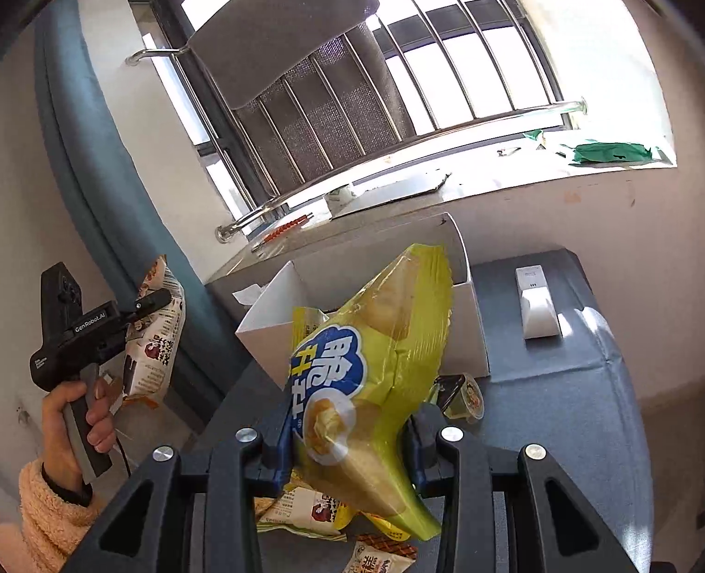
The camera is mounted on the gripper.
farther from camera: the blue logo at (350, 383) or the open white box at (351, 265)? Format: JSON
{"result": "open white box"}
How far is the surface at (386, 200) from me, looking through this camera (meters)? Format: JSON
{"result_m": 0.601}
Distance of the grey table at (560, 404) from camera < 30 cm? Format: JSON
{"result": true}
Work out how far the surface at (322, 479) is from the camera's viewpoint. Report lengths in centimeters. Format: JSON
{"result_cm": 7.3}
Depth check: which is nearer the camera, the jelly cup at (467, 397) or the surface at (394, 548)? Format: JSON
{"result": "surface at (394, 548)"}
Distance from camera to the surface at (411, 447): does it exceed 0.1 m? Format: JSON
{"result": false}
